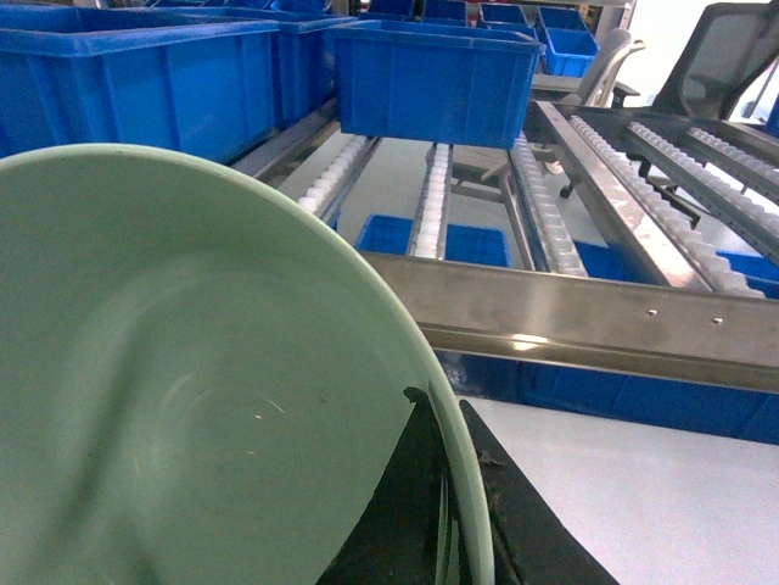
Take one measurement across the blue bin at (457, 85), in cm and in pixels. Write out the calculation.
Physical size ≈ 33.2 cm
Edge pixels: (337, 74), (528, 92)
Size in pixels = √((528 - 337)² + (92 - 74)²) = 192 px
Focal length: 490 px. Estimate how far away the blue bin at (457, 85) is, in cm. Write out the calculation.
Depth = focal length × physical size / size in pixels = 490 × 33.2 / 192 = 84.7 cm
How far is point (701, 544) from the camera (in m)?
0.446
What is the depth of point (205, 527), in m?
0.115
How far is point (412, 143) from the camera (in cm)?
91.0
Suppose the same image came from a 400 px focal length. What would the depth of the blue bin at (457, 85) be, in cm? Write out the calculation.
Depth = focal length × physical size / size in pixels = 400 × 33.2 / 192 = 69.2 cm
